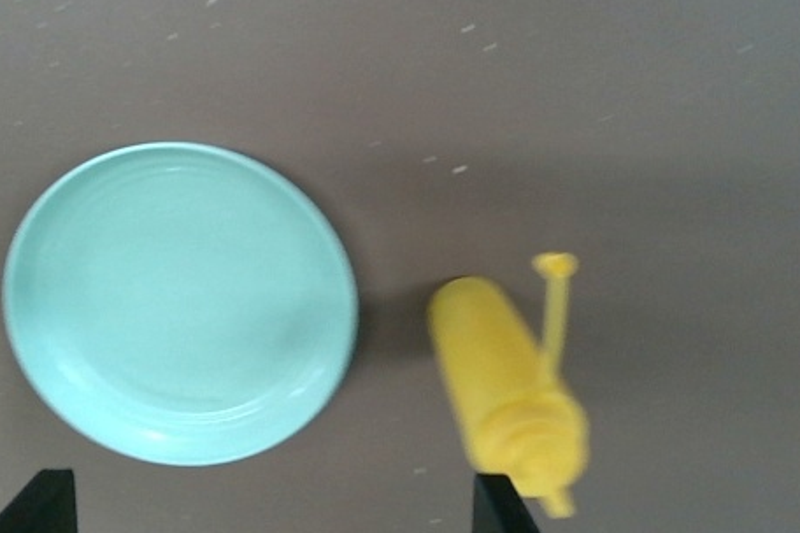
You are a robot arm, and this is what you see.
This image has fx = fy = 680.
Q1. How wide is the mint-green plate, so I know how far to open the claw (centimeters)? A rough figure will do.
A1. Approximately 20 centimetres.

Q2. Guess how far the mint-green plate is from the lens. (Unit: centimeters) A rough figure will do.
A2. Depth: 41 centimetres.

